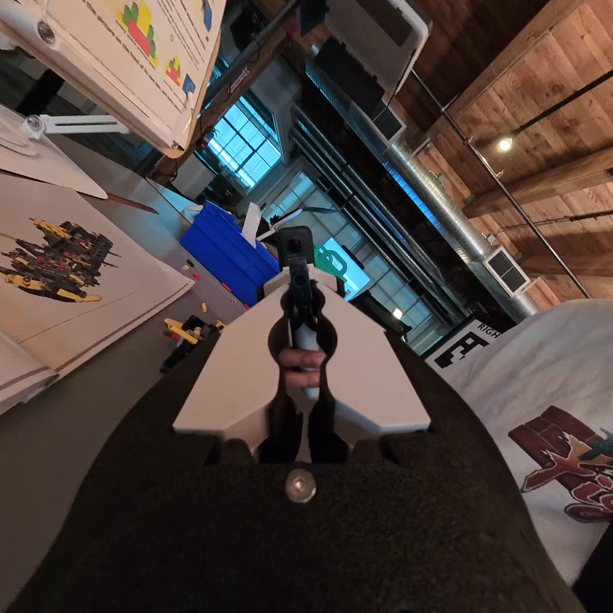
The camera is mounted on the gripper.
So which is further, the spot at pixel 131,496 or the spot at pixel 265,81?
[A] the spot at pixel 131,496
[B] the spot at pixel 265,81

B

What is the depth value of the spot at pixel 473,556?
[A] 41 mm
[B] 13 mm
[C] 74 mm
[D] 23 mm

A

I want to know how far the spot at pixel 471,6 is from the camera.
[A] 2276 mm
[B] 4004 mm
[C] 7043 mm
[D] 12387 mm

A

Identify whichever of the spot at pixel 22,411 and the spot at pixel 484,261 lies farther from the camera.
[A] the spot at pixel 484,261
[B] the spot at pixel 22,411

A

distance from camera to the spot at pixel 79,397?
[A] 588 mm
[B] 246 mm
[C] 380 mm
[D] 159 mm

D

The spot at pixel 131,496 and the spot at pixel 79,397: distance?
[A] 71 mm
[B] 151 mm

B

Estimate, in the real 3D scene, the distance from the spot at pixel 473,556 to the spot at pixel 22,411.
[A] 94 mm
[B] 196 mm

B

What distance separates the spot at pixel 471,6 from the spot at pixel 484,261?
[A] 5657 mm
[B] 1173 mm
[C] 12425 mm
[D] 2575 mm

D

